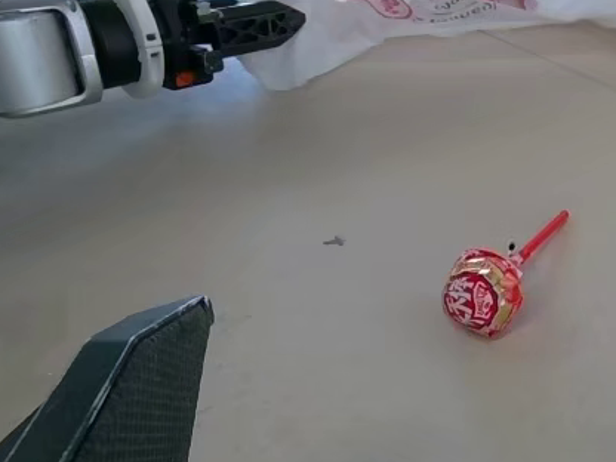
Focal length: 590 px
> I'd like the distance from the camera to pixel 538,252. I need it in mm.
That's 218mm.
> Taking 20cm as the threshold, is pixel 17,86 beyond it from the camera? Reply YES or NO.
YES
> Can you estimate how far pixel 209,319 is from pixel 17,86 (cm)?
Around 24.5cm.
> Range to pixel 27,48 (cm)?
Estimated at 29.8cm.
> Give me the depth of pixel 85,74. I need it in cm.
I'd say 31.5cm.
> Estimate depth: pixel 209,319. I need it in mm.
Approximately 108mm.
